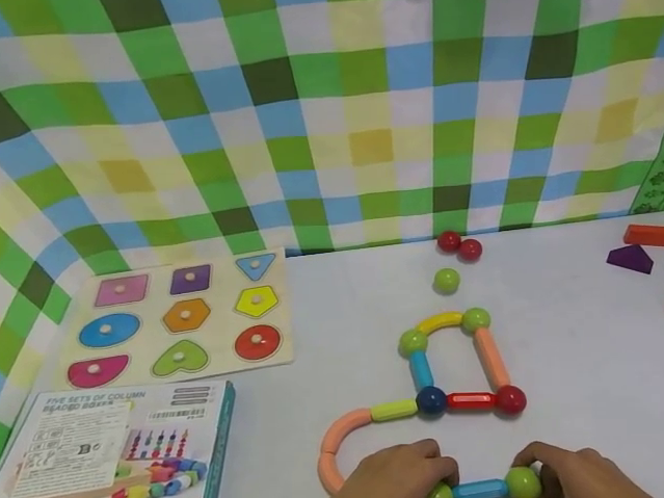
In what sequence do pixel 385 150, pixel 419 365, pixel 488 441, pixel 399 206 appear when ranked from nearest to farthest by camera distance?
pixel 488 441 → pixel 419 365 → pixel 385 150 → pixel 399 206

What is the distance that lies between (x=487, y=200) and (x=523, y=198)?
0.171 ft

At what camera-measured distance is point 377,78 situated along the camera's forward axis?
21.48 inches

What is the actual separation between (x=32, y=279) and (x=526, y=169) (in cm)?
67.2

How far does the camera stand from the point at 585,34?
0.50 meters

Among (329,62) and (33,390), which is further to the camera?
(33,390)

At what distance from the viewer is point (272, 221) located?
2.385ft

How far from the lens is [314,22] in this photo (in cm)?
50.3

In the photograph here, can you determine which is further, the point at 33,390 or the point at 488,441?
the point at 33,390

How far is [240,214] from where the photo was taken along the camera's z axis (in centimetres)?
70.5

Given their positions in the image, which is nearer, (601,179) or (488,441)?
(488,441)

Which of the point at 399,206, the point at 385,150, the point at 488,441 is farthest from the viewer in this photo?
the point at 399,206

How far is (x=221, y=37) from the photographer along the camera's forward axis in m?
0.52

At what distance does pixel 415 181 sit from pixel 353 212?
0.10m

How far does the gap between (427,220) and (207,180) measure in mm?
310

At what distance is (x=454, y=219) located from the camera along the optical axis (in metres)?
0.71

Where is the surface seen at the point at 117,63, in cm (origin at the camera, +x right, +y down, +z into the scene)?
(-21.4, -20.8, 52.7)

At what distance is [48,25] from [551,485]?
0.68m

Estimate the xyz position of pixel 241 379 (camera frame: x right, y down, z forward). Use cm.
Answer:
(-10.9, 17.6, 60.4)

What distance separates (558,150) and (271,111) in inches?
14.41

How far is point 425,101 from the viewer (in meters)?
0.56

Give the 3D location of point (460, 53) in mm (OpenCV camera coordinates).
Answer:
(138, -232, 516)

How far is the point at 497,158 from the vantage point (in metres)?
0.62
